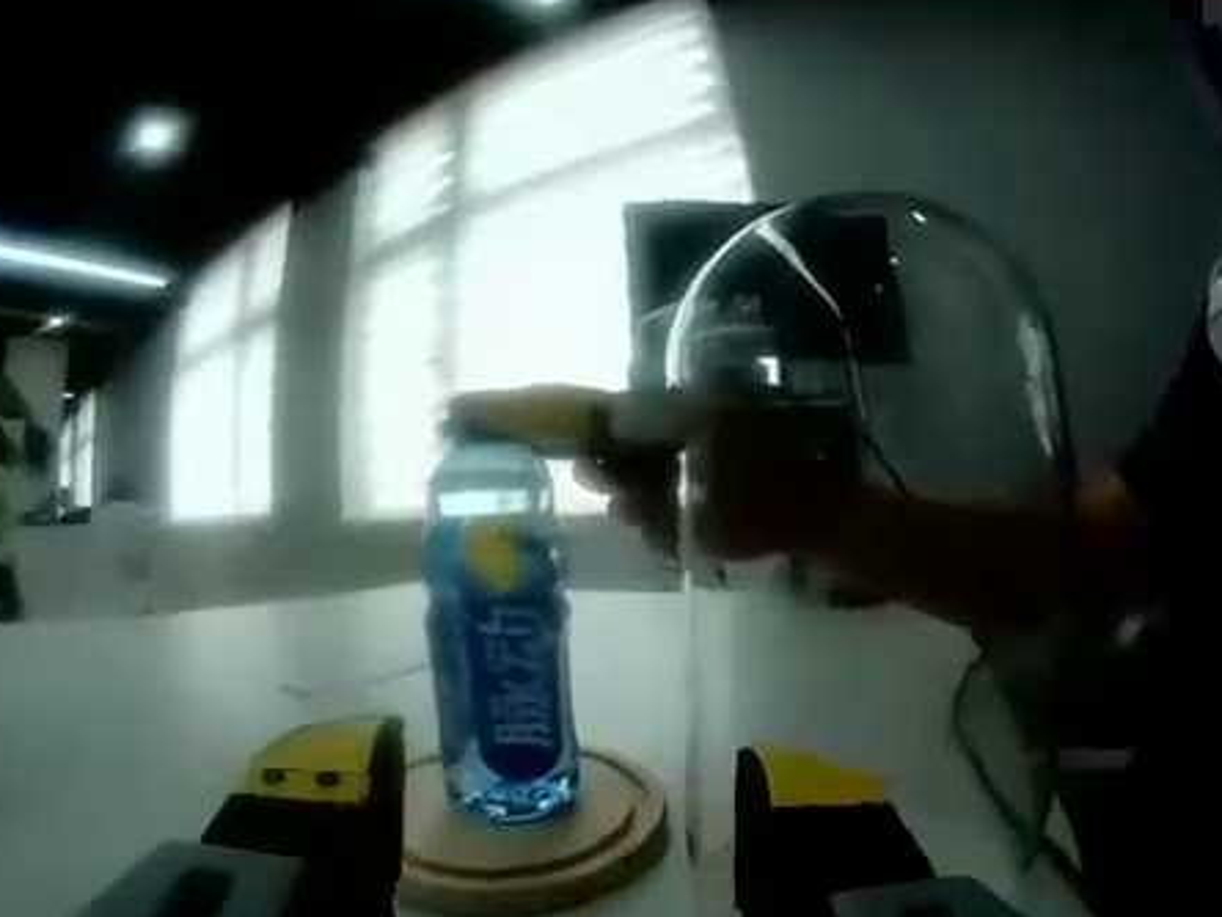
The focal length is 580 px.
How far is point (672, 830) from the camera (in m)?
0.266
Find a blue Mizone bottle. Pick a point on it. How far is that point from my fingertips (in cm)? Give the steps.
Where the fingertips would meet: at (577, 711), depth ≈ 12.4 cm
Blue Mizone bottle: at (494, 543), depth ≈ 25.2 cm
Ahead = object depth − fingertip depth = 25.2 − 12.4 = 12.8 cm
Right of the fingertips ≈ -3.9 cm
Down from the fingertips ≈ -2.6 cm
Straight-line distance = √(ahead² + right² + down²) = √(12.8² + (-3.9)² + (-2.6)²) = 13.6 cm
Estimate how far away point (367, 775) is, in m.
0.085
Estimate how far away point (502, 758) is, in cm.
25.3
